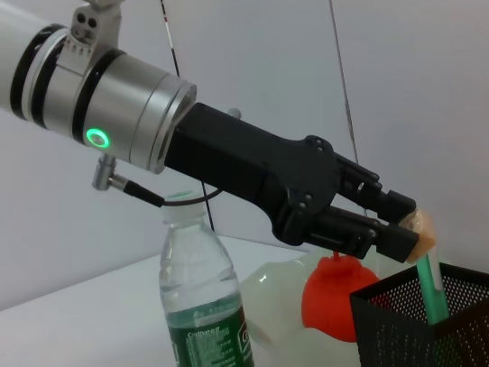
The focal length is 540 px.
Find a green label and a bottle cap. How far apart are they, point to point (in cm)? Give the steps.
Green label: pixel (213, 353), depth ≈ 40.6 cm
Bottle cap: pixel (175, 214), depth ≈ 40.4 cm
Gap in the image plane ≈ 10.7 cm
Depth gap = 40.6 - 40.4 = 0.2 cm
Total distance = √(gap in the image plane² + depth gap²) = √(10.7² + 0.2²) = 10.7 cm
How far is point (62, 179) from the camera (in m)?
0.860
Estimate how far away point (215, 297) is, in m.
0.407
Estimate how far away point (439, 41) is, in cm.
53.1
